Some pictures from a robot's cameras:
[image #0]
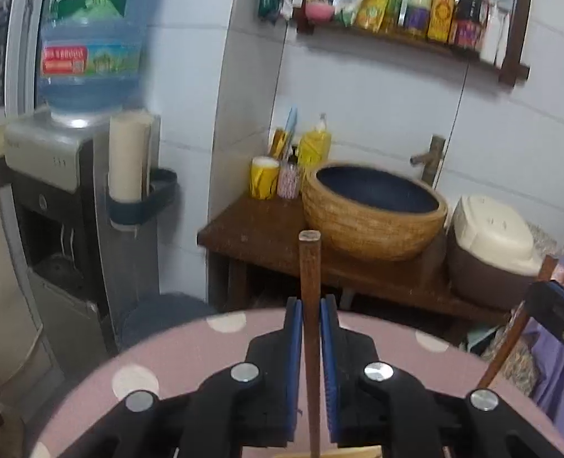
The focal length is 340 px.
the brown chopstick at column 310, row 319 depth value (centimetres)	11.8
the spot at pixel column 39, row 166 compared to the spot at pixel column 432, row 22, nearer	spot at pixel column 39, row 166
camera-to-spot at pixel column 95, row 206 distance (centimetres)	64.7
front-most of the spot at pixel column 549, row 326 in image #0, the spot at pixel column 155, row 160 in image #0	spot at pixel column 549, row 326 in image #0
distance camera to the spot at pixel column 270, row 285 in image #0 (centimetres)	93.3
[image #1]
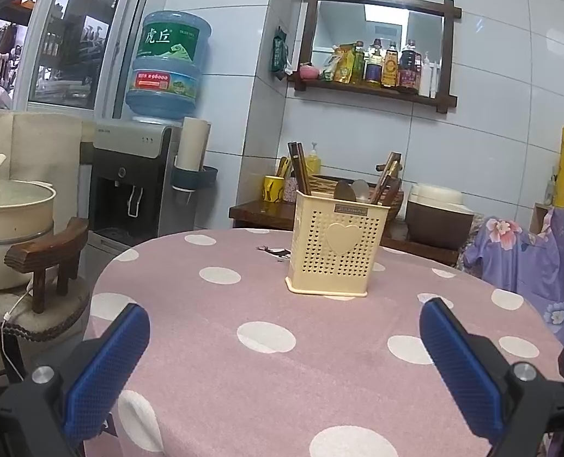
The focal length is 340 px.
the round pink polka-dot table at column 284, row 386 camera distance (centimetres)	29.1
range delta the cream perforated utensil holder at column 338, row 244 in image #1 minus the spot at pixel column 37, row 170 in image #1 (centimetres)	-32.3
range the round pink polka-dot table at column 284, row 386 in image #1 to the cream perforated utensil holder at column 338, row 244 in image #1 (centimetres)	26.1
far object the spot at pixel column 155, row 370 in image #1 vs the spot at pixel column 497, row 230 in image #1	spot at pixel column 497, row 230 in image #1
